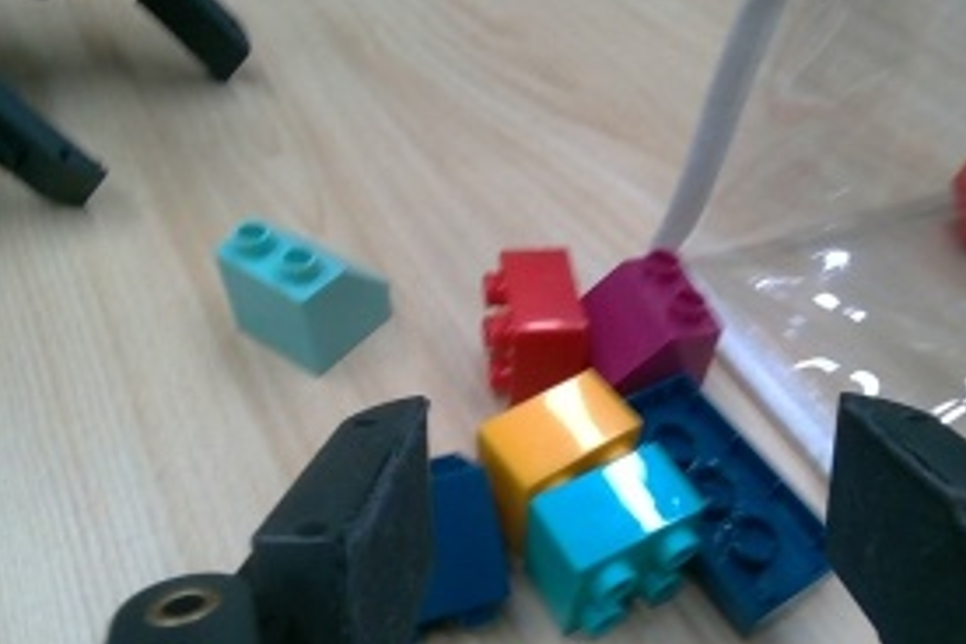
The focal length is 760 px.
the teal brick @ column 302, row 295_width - 4.3 centimetres
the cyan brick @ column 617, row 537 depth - 15.2 centimetres
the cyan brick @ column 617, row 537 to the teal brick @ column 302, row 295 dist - 10.0 centimetres
